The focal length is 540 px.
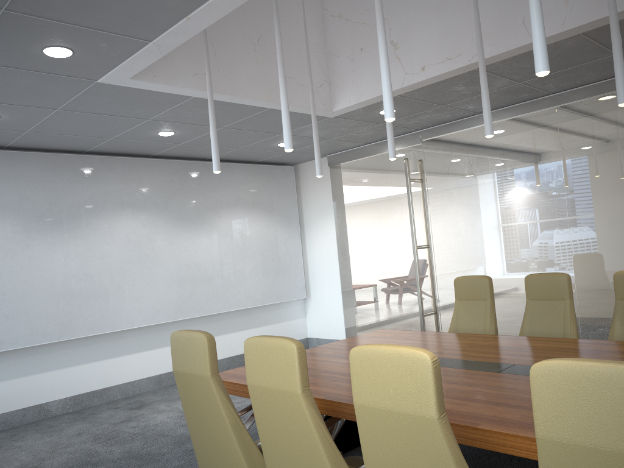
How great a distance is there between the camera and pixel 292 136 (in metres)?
7.82

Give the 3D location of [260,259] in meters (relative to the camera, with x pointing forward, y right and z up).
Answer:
(9.40, -0.90, -0.44)

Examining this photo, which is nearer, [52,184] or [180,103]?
[180,103]

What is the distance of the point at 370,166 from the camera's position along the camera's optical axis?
8980mm

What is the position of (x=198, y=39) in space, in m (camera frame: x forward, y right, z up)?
(5.31, -1.12, 1.91)

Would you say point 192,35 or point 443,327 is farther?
point 443,327

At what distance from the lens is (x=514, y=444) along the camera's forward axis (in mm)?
2506

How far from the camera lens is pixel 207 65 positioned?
16.3 ft

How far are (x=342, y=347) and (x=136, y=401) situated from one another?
378cm

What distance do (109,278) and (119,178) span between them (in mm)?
1434

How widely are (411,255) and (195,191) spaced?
3.56m

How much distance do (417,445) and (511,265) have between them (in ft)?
18.4

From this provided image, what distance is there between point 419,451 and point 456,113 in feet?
19.3

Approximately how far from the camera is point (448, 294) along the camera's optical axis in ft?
26.3

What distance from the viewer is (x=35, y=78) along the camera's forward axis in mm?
4582

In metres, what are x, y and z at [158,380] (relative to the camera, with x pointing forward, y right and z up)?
(8.11, -2.31, -2.20)

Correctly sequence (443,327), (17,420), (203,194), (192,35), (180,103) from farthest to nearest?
(203,194) → (443,327) → (17,420) → (180,103) → (192,35)

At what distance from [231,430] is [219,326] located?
583 cm

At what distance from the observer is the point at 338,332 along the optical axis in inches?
383

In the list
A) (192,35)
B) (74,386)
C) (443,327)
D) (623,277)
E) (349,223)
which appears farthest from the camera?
(349,223)

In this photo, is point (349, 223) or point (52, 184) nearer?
point (52, 184)

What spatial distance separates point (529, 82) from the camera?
6140mm

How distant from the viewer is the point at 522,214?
23.5 feet
